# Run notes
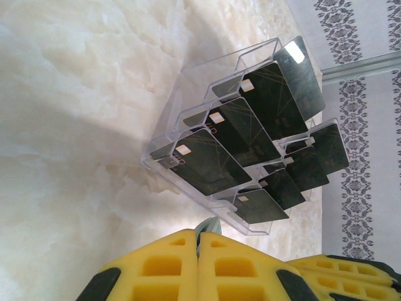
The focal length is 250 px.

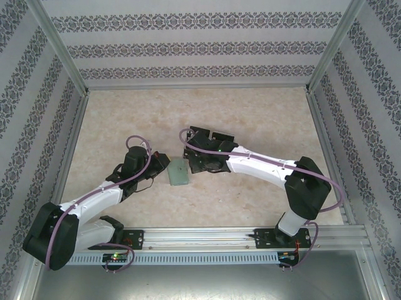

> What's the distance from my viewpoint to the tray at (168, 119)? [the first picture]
About 208 mm
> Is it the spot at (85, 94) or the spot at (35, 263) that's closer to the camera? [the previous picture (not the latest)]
The spot at (35, 263)
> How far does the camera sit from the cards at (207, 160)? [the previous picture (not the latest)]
About 209 mm
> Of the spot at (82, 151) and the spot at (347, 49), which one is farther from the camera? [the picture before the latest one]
The spot at (347, 49)
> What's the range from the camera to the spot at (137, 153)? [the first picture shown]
About 196 mm
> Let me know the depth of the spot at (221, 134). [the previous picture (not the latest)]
About 212 mm
